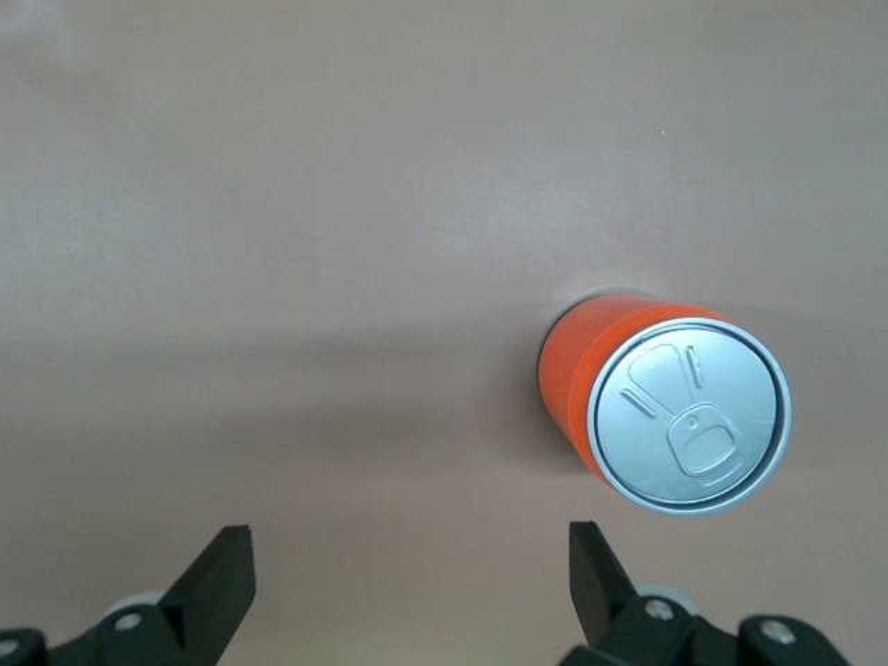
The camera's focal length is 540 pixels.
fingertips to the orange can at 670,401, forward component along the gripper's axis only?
roughly 26.8 cm
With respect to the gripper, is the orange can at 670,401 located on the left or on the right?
right
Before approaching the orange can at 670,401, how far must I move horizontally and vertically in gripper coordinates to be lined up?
right 19.5 cm, down 2.6 cm
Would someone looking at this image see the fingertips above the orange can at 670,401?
no
